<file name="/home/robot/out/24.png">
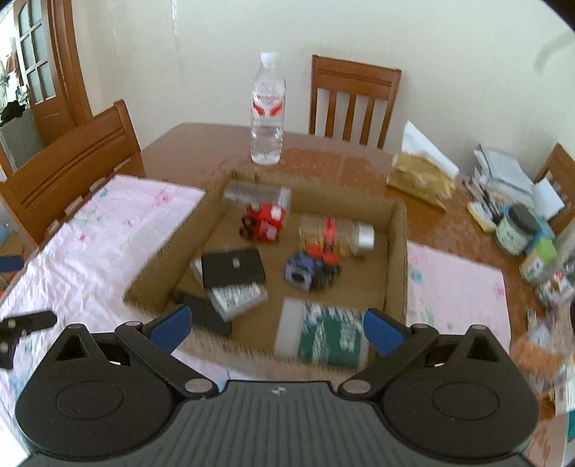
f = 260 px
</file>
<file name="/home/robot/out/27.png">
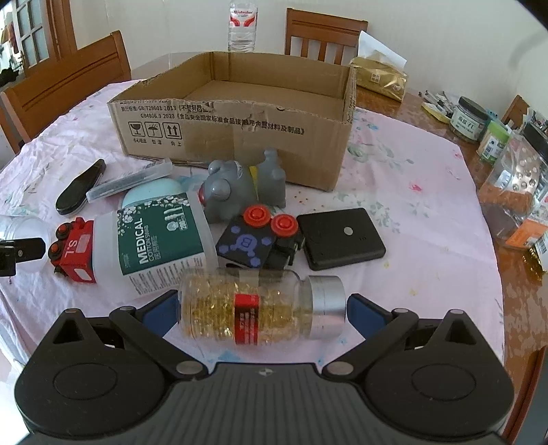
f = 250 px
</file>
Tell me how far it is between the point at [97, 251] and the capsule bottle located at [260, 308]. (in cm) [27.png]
11.2 cm
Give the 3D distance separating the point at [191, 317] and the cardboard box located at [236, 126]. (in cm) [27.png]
15.8 cm
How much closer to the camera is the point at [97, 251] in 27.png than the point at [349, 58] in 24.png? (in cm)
78.5 cm
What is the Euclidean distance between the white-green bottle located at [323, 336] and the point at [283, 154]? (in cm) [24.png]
42.7 cm
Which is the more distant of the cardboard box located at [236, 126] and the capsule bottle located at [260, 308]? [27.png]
the cardboard box
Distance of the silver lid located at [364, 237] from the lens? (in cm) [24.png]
31.1 cm
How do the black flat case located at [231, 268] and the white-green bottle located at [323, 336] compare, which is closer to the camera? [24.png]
the white-green bottle
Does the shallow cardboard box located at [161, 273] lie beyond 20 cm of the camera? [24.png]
yes
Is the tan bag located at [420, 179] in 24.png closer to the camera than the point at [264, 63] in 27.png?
no
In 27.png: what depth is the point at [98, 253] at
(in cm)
14.0 cm
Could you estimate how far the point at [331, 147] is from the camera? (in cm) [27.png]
19.5 cm
